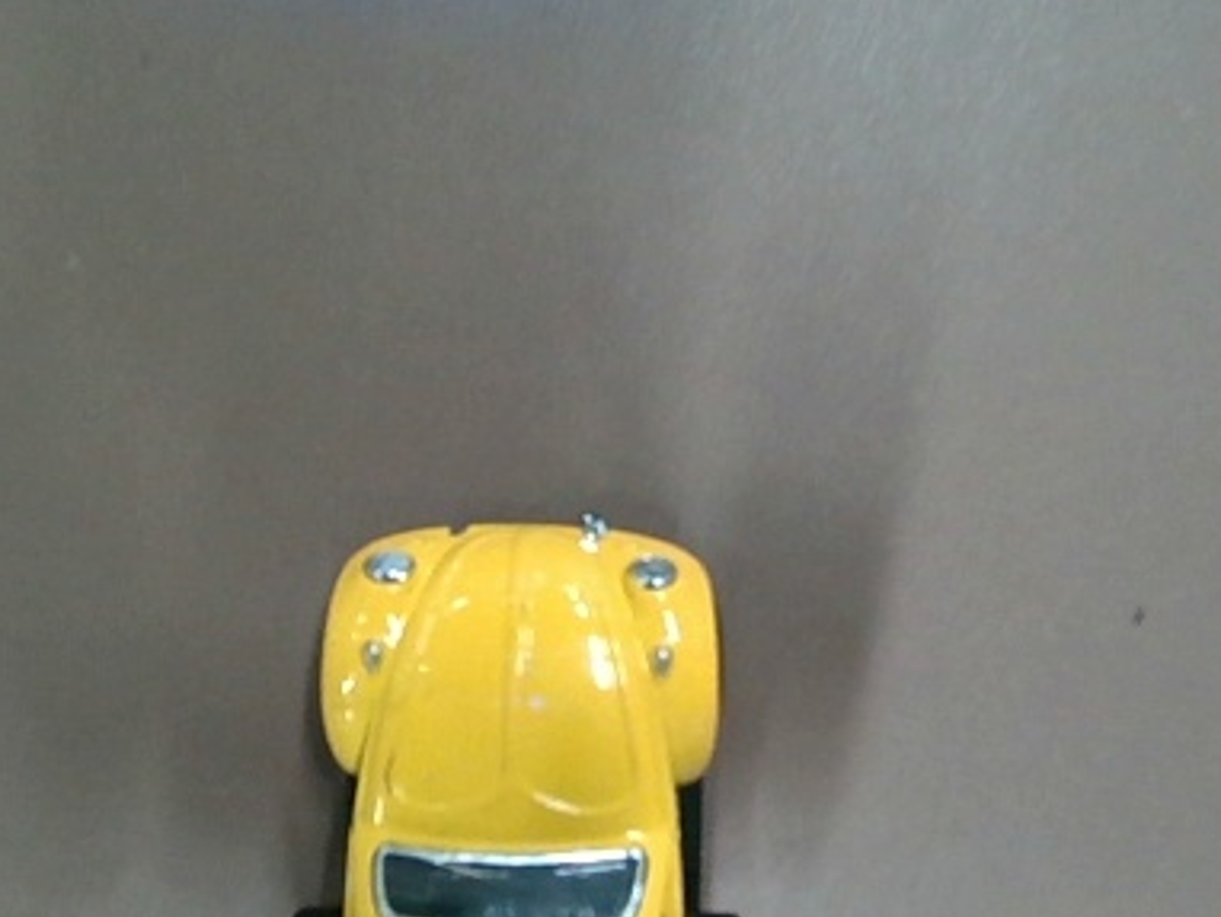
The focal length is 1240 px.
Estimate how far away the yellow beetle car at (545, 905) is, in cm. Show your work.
Actual size: about 3.6 cm
Edge pixels: (346, 905), (682, 905)
Size in pixels = 682 - 346 = 336 px
Depth = focal length * actual size / size in pixels = 1240 * 3.6 / 336 = 13.3 cm
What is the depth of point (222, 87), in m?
0.15
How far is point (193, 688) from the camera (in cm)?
15.9
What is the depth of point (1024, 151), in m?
0.16
